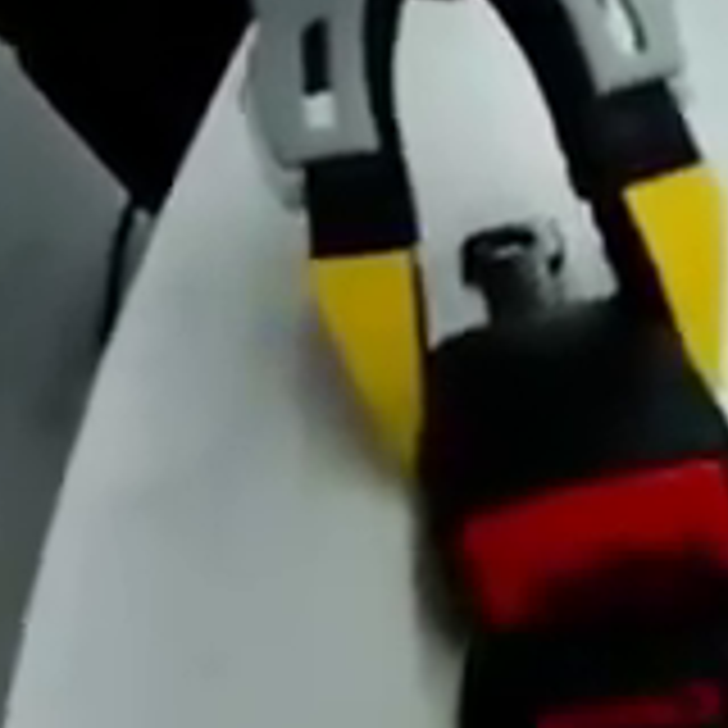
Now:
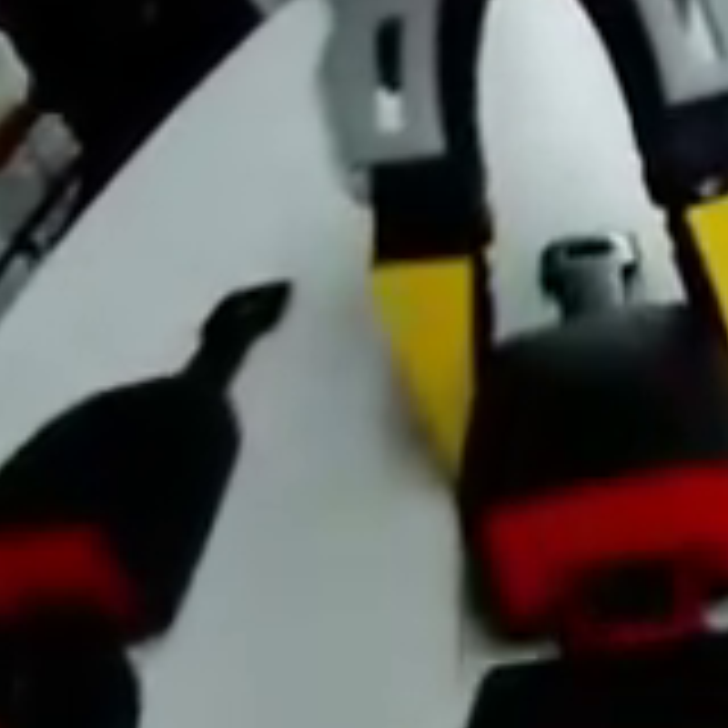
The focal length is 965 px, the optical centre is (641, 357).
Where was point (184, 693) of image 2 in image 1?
out of view
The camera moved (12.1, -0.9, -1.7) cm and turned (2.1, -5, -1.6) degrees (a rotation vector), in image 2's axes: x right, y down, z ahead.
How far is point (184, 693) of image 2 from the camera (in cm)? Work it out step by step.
Same point in image 1: out of view, so can't triangulate
Depth by eye ≈ 15.9 cm
